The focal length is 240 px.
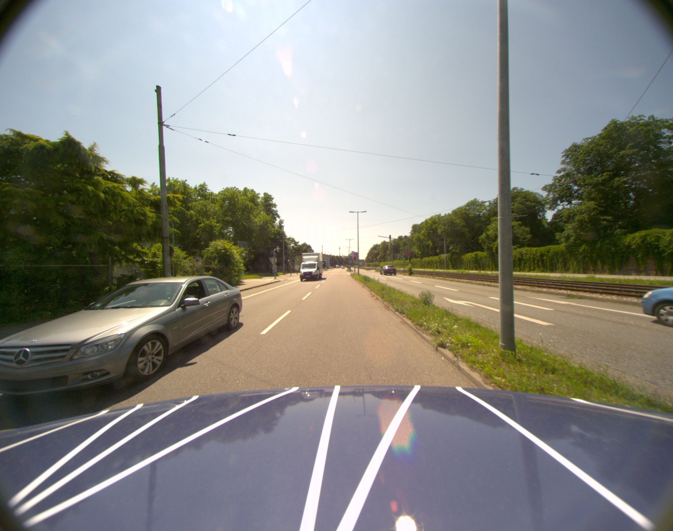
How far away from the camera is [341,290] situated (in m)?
15.7

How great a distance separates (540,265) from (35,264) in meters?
37.9

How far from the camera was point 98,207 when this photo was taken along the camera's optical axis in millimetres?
8552

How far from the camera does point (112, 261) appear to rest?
998cm

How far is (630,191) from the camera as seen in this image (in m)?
21.1

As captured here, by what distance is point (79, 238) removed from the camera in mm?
10033

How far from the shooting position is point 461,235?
4507 centimetres

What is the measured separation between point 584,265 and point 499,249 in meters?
28.0

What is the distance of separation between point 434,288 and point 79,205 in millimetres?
16790

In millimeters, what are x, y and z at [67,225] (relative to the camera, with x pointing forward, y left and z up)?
(7948, 9085, 1422)

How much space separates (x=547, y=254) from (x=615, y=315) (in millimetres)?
23916

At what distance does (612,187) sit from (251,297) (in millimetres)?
31792

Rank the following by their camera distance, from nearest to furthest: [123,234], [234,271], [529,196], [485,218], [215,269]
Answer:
1. [123,234]
2. [215,269]
3. [234,271]
4. [529,196]
5. [485,218]

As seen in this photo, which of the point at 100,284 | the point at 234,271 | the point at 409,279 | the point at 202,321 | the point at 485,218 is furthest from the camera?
the point at 485,218

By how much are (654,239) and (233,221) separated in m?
54.3

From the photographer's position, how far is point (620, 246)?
19.0 metres

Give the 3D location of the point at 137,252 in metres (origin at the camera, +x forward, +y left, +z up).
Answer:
(12.30, 10.41, 0.82)

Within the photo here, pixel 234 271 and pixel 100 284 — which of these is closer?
pixel 100 284

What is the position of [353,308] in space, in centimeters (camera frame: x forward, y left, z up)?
(902, -61, -153)

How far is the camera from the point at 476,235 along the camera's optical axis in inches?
1857

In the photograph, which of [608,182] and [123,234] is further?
[608,182]

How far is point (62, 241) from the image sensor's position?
805cm

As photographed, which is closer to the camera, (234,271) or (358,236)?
(234,271)
